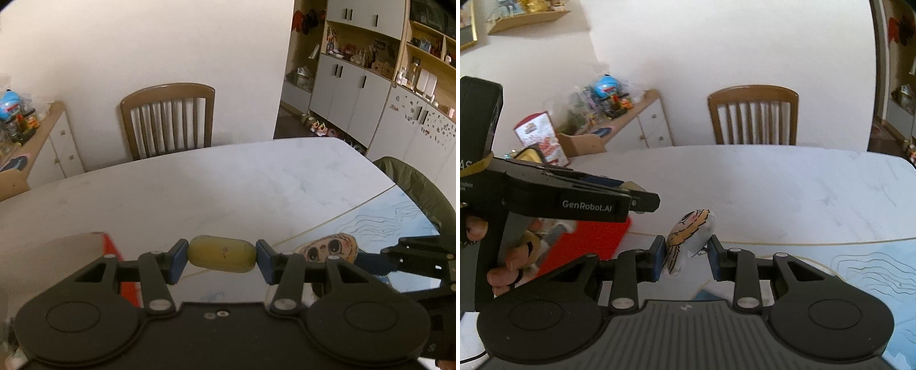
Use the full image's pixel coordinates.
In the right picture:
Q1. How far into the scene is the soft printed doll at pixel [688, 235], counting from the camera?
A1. around 12.6 cm

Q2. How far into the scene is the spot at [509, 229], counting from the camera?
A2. around 11.7 cm

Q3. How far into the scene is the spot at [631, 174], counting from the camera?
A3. around 53.7 cm

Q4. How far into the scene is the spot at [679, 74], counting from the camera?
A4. around 104.1 cm

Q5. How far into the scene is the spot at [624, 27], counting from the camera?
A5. around 90.2 cm

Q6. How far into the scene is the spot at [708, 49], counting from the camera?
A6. around 91.3 cm

